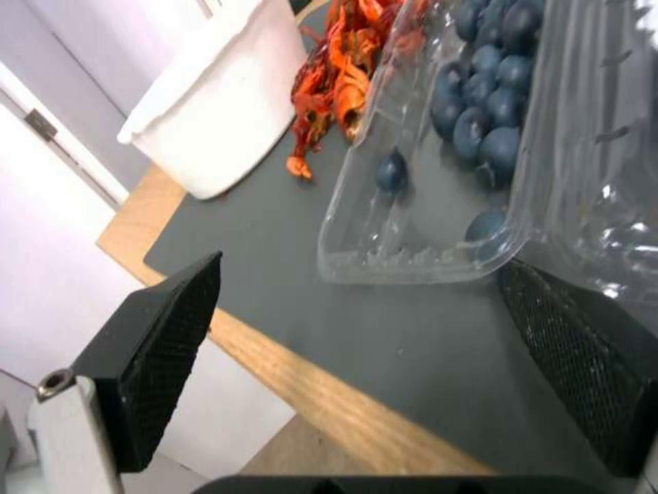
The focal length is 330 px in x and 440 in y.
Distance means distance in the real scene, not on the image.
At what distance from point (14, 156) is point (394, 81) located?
0.712 metres

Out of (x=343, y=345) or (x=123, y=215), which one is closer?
(x=343, y=345)

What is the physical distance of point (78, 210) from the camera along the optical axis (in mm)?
664

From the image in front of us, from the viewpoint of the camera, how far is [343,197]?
0.211 meters

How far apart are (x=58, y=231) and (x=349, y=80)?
70.1cm

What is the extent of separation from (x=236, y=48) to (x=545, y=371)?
0.290 meters

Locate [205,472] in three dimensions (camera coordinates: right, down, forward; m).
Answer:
(-0.425, 0.555, 1.121)

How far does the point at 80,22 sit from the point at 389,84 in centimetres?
93.9

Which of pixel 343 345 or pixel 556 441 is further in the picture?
pixel 343 345

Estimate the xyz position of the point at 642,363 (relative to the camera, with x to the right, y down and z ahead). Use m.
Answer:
(0.064, 0.017, 0.069)

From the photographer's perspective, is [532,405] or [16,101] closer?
[532,405]

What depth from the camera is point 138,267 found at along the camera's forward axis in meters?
0.406

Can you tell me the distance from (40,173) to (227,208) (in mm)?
527

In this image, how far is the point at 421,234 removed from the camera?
0.596 ft

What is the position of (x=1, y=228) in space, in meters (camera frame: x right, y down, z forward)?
(-0.625, -0.035, 0.628)

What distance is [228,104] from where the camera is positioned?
1.002 ft

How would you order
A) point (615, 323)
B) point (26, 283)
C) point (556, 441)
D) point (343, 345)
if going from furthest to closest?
point (26, 283)
point (343, 345)
point (556, 441)
point (615, 323)

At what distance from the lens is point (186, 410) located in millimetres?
993

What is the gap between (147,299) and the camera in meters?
0.091

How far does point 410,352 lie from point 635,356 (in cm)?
8.8

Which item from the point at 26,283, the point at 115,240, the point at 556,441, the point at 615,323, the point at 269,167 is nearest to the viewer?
the point at 615,323

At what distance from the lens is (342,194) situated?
21.1 cm

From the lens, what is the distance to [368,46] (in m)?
0.290
